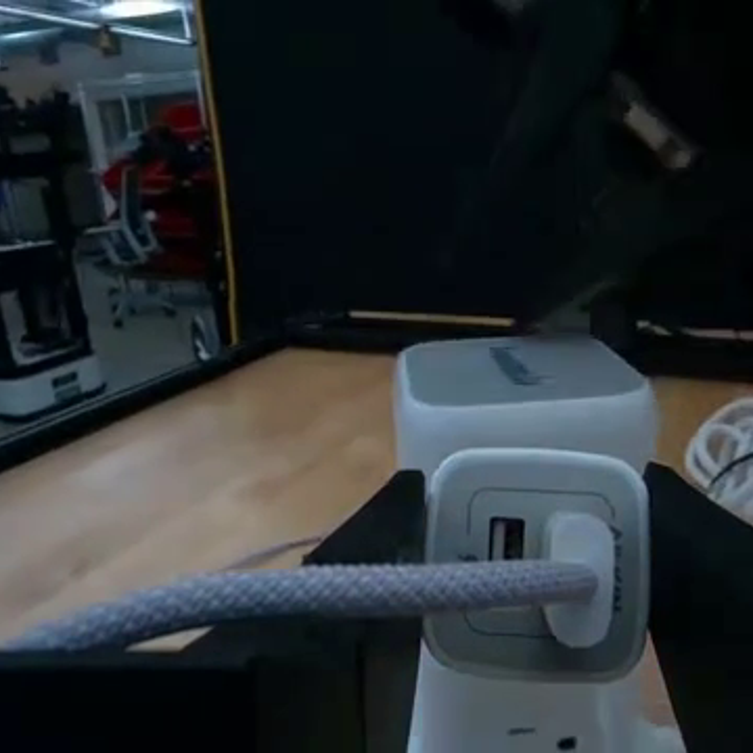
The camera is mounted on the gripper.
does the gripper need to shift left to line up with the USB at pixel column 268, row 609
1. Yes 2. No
1.
